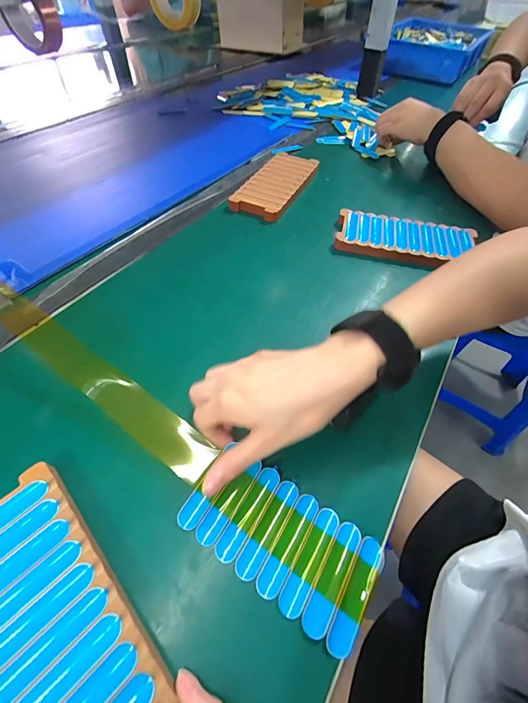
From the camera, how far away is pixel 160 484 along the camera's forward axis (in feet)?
0.77

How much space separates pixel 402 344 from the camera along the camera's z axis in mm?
202

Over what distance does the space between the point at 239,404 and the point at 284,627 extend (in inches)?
5.01

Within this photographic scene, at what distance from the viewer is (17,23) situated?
525mm

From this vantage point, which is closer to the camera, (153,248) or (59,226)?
(153,248)

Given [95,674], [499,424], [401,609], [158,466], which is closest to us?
[95,674]

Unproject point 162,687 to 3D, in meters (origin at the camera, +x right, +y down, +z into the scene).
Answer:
(-0.049, 0.164, 0.175)

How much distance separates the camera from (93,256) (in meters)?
0.39

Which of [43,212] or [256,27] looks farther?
[256,27]

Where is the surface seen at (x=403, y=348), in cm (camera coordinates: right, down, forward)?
(8.8, -0.3, 20.3)

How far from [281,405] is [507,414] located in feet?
3.33

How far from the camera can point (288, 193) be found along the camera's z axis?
459mm

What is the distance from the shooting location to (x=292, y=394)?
19.5cm

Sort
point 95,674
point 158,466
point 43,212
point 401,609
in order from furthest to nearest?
point 43,212, point 401,609, point 158,466, point 95,674

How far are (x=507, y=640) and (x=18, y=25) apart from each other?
3.476 ft

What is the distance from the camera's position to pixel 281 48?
1000mm

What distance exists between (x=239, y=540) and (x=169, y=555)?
0.04 m

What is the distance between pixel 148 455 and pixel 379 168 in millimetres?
567

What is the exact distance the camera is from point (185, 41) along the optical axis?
132.3cm

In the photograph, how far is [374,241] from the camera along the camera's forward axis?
0.40 metres

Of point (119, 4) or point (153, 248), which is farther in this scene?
point (119, 4)

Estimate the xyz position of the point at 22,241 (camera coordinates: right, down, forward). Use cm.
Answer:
(-35.2, -16.4, 47.1)

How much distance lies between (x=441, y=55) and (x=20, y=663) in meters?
1.15
